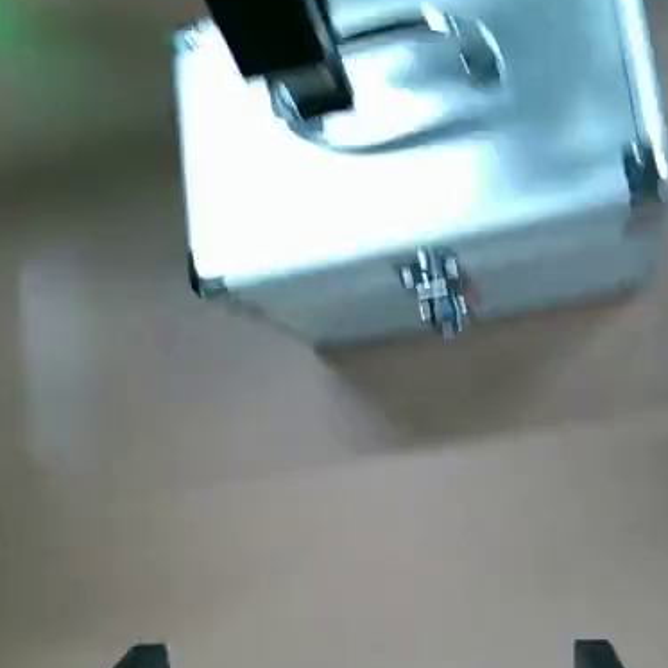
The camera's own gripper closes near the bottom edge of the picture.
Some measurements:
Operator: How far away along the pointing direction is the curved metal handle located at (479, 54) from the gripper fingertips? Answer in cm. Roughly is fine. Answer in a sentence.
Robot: Counting only the direction the gripper points, the curved metal handle located at (479, 54) is ahead of the jaw tips by 19 cm.
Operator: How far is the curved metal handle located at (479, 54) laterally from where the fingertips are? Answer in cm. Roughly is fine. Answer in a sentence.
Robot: The side-to-side move that centers the gripper on the curved metal handle located at (479, 54) is 4 cm right.
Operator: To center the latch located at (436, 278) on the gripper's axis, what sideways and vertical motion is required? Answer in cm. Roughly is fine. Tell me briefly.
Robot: The gripper should go 2 cm right and 10 cm up.
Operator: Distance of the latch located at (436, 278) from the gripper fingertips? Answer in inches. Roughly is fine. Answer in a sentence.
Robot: The Euclidean distance from the gripper fingertips to the latch located at (436, 278) is 9 in.
